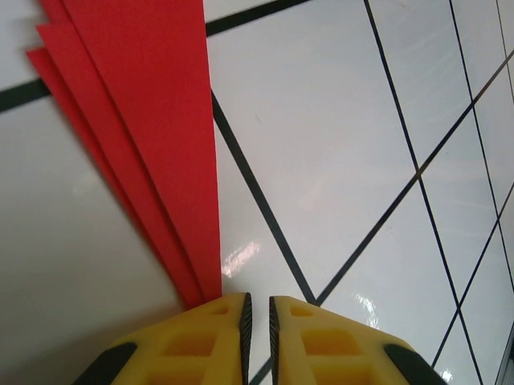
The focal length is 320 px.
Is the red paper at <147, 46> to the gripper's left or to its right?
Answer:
left
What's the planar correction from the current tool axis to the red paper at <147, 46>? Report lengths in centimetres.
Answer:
left 2.8 / up 7.0
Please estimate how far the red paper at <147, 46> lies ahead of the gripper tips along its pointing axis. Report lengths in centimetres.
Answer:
1.8
